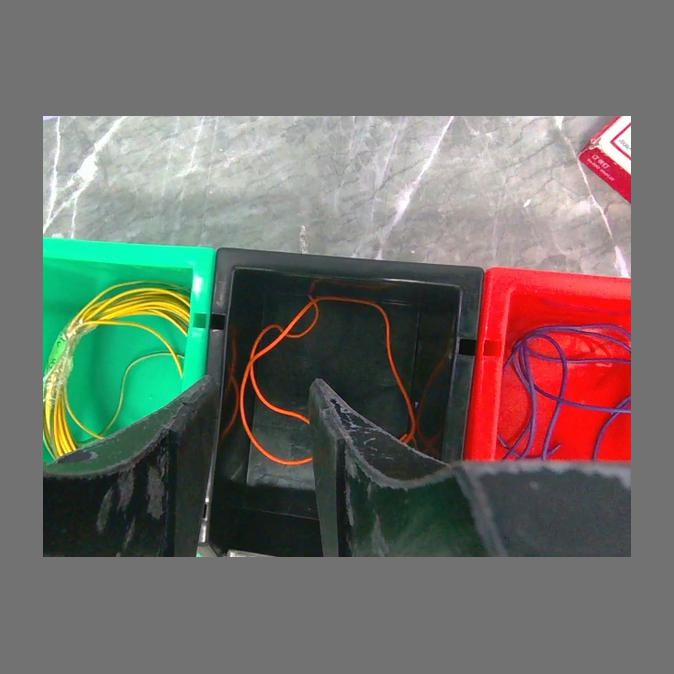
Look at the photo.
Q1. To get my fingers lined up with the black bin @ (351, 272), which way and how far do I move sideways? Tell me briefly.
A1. It's 38 millimeters to the right.

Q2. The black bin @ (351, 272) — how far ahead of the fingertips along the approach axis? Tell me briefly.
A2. 54 millimeters.

